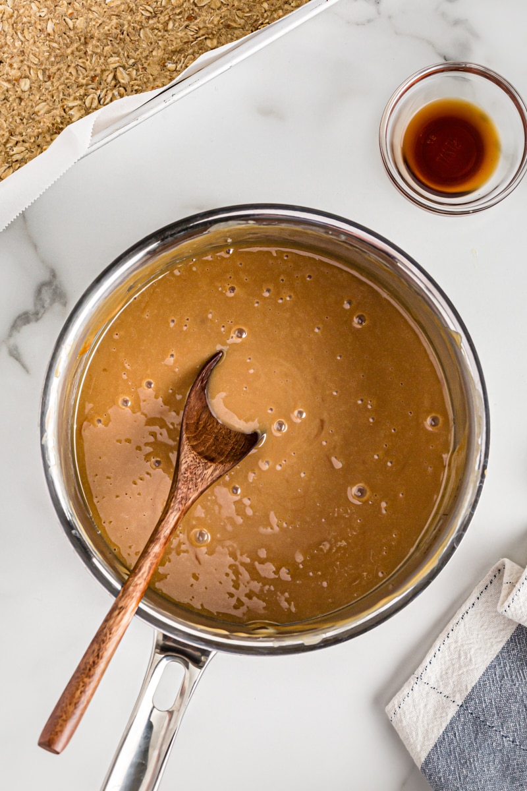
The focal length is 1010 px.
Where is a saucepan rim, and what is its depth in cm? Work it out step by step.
Position in the image: (53, 422)
Endpoints: (242, 206), (261, 652)
Apparent size = sqrt((261 - 242)^2 + (652 - 206)^2) = 446 px
Actual size: about 21.6 cm
Depth = focal length * actual size / apparent size = 1010 * 21.6 / 446 = 48.9 cm
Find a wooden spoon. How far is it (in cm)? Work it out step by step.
Position in the image: (184, 490)
Endpoints: (51, 750), (219, 354)
Apparent size = sqrt((219 - 51)^2 + (750 - 354)^2) = 430 px
Actual size: about 19.9 cm
Depth = focal length * actual size / apparent size = 1010 * 19.9 / 430 = 46.7 cm
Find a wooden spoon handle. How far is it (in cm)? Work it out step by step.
Position in the image: (105, 641)
Endpoints: (48, 747), (178, 510)
Apparent size = sqrt((178 - 48)^2 + (747 - 510)^2) = 270 px
Actual size: about 11.2 cm
Depth = focal length * actual size / apparent size = 1010 * 11.2 / 270 = 41.9 cm
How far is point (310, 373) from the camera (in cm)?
49.7
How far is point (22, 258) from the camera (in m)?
0.536
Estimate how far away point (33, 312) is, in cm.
53.7
